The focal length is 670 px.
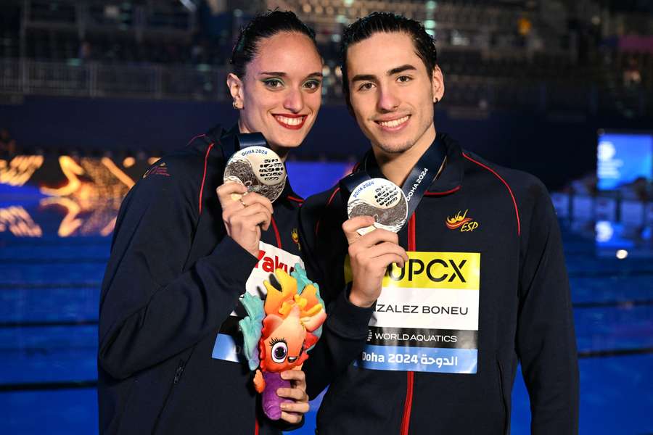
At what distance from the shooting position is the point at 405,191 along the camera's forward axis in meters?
1.56

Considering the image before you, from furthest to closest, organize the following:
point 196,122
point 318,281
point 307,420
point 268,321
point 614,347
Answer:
point 196,122, point 614,347, point 307,420, point 318,281, point 268,321

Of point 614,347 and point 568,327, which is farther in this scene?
point 614,347

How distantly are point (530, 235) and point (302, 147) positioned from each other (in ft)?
45.5

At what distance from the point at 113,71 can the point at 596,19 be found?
1395 centimetres

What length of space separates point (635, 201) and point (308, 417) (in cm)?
1128

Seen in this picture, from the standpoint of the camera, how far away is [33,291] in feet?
18.8

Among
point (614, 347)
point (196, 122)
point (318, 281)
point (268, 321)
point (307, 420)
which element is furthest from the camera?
point (196, 122)

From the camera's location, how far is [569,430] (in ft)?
4.82

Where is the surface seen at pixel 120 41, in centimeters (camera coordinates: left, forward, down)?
(495, 1609, -422)

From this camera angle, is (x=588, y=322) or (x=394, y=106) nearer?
(x=394, y=106)

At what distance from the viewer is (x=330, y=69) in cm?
1490

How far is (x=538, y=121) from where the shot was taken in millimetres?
16250

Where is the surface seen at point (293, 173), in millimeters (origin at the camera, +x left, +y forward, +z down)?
(699, 14203, -930)

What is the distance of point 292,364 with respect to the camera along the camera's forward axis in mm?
1435

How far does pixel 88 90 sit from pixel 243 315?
1371 centimetres

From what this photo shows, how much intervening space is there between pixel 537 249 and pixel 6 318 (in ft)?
14.4

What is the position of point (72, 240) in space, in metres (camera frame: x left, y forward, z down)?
(3.12, 8.22, 0.28)

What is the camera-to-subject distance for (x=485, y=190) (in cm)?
158

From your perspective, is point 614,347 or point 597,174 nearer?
point 614,347

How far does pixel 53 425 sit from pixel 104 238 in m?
5.63

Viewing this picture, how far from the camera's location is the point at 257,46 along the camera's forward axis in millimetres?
1624

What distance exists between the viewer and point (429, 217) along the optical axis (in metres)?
1.58
